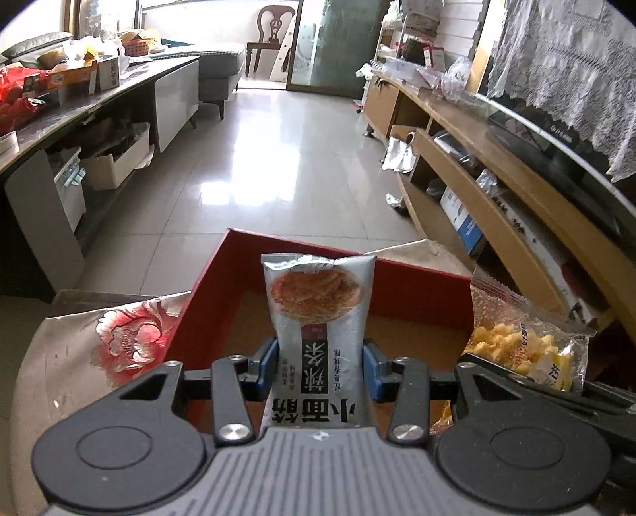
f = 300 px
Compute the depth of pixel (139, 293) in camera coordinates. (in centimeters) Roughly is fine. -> It's 59 cm away.
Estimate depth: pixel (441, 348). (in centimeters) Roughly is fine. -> Roughly 28 cm.
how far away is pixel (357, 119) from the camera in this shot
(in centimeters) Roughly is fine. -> It's 175 cm away.
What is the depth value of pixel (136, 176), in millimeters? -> Depth: 700 mm.
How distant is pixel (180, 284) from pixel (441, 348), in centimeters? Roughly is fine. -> It's about 57 cm.
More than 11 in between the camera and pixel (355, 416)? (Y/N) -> N
